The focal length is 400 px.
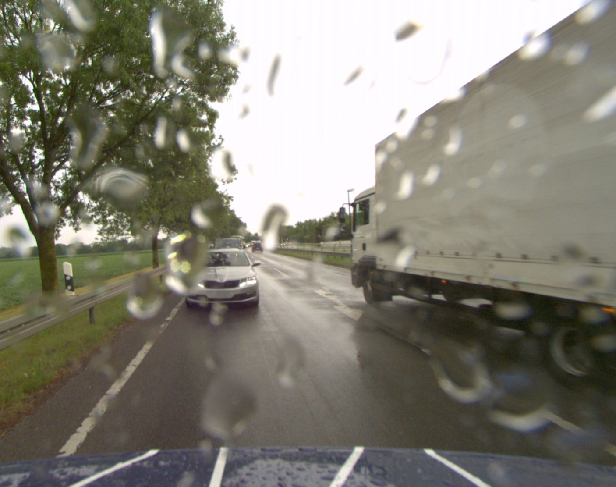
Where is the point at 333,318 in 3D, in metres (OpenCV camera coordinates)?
(0.45, 1.56, 8.63)

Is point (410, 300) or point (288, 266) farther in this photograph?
point (288, 266)

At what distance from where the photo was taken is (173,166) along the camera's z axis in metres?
16.4

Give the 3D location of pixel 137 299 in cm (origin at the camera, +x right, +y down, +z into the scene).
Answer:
(-489, 161, 1063)

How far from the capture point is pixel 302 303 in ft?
34.5

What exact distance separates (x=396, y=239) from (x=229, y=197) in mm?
30093

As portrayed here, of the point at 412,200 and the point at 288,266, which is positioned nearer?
the point at 412,200

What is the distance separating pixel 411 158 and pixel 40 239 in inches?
441

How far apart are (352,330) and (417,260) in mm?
1704

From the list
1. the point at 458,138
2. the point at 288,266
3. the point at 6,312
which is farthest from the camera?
the point at 288,266

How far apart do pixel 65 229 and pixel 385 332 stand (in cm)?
1634

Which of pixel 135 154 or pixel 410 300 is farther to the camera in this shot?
pixel 135 154

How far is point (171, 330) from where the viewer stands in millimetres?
7378

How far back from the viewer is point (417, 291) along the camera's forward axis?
7.43 m

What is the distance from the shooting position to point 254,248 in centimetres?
6544

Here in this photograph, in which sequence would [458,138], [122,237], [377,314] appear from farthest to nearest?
[122,237] → [377,314] → [458,138]

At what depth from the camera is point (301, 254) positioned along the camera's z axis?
4134 cm

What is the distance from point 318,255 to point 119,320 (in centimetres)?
2830

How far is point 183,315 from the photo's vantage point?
886 cm

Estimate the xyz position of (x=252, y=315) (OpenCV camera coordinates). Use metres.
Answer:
(-1.32, 1.65, 9.04)

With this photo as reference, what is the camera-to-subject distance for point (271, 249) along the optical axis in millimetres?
69467

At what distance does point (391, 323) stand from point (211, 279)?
154 inches

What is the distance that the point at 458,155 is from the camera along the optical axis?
224 inches
